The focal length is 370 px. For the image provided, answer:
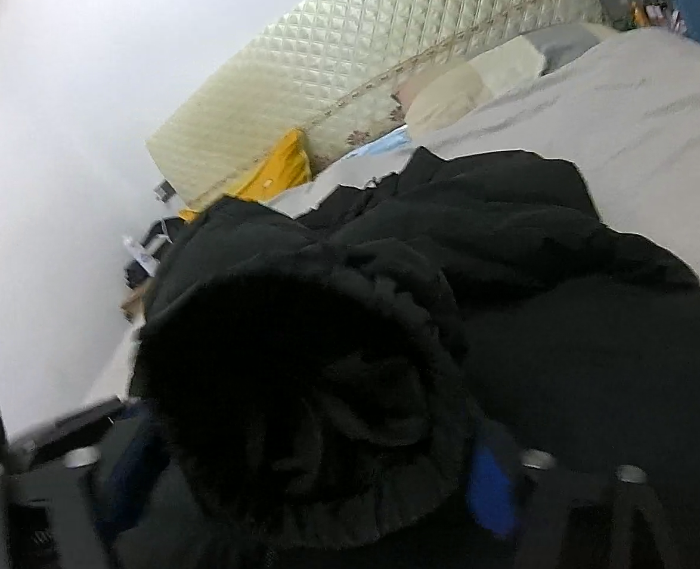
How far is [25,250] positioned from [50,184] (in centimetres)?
37.3

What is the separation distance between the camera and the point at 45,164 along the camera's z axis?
1.230 meters

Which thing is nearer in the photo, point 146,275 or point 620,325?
point 620,325

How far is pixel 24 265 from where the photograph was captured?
1.070 meters

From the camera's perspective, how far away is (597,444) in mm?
134

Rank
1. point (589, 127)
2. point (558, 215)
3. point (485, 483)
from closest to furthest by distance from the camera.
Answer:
1. point (485, 483)
2. point (558, 215)
3. point (589, 127)

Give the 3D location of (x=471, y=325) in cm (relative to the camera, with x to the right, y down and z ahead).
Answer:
(8.1, 2.7, 23.3)

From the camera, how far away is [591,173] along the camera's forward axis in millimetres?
343

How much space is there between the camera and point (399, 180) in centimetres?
50.4

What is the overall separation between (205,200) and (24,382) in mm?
1062

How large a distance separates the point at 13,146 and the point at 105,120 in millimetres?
518

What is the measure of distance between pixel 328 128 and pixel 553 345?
1096mm

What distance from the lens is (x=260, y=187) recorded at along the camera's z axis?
1.081 meters

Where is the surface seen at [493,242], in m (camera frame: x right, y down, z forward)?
(0.092, -0.027, 0.222)

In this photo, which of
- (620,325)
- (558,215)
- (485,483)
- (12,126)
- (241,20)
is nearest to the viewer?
(485,483)

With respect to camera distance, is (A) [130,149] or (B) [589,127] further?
(A) [130,149]

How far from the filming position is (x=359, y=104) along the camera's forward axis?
1.056 metres

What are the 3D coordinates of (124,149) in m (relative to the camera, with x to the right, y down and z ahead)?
(-1.019, -0.630, 1.372)

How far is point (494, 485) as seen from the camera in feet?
0.246

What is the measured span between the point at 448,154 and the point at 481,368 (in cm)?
48.8

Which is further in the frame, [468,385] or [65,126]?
[65,126]

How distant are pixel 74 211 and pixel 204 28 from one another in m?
1.039

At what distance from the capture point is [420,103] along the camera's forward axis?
820 mm
